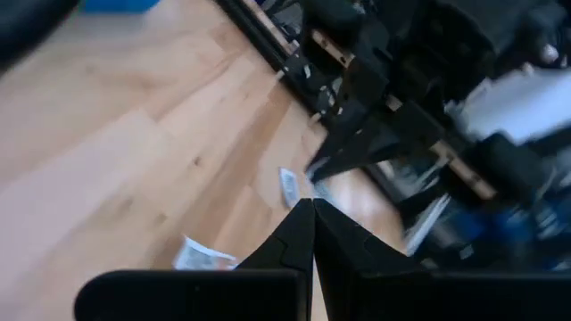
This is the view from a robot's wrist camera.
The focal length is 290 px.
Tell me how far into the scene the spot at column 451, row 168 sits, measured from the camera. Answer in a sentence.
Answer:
The spot at column 451, row 168 sits about 0.199 m away.
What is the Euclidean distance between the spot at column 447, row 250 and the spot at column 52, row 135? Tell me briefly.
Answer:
Somewhere around 0.825 m.
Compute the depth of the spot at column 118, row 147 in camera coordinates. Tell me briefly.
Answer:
About 0.229 m.
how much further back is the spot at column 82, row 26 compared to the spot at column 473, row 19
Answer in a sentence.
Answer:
I'd say 0.129 m.
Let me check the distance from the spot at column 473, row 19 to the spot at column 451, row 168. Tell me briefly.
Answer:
Straight line: 0.100 m.
